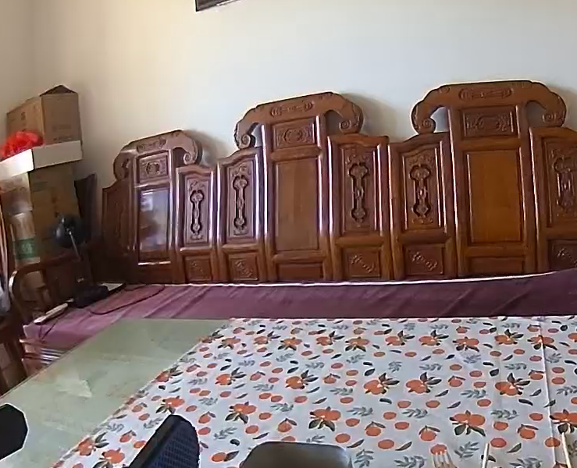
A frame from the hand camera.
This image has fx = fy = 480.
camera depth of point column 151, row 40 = 7 ft
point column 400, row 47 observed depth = 5 ft
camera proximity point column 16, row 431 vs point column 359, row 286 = Point column 16, row 431
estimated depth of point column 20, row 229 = 7 ft
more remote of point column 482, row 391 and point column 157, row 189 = Point column 157, row 189
